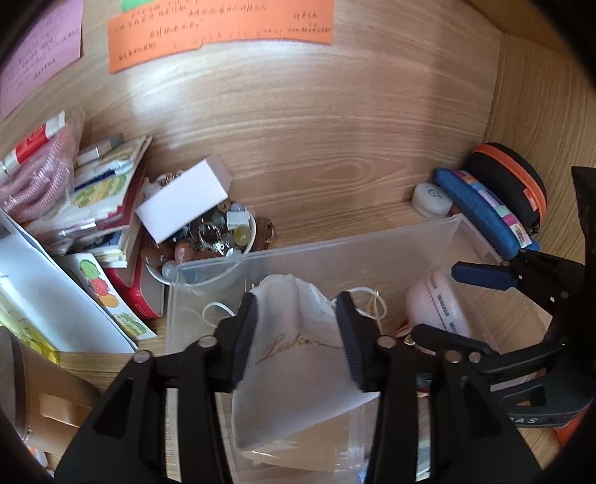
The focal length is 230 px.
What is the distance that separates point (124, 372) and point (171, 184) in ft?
0.418

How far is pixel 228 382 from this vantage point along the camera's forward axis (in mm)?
66

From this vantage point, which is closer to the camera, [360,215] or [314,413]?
[314,413]

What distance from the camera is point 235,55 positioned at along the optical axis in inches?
5.71

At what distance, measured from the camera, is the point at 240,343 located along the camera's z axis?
85 mm

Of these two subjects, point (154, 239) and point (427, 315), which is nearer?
point (427, 315)

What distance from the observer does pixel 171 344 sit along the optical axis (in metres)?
0.103

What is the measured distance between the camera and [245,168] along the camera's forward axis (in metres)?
0.226

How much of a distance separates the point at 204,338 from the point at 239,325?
0.056 ft

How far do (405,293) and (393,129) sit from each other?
196mm

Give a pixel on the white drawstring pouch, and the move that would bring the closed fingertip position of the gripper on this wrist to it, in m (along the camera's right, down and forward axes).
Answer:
[298,357], offset (0.000, 0.018, -0.037)

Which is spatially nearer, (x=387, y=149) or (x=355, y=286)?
(x=355, y=286)

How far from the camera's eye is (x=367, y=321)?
9.4cm

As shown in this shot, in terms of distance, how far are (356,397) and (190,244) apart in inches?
6.20

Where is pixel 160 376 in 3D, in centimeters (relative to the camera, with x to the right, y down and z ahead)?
(-5.2, 5.2, 6.4)

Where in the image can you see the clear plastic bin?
[317, 253]

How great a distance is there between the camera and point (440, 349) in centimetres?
10.3

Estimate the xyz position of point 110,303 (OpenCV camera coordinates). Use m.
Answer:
(-0.145, 0.048, 0.128)

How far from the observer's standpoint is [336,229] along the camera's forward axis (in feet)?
0.946
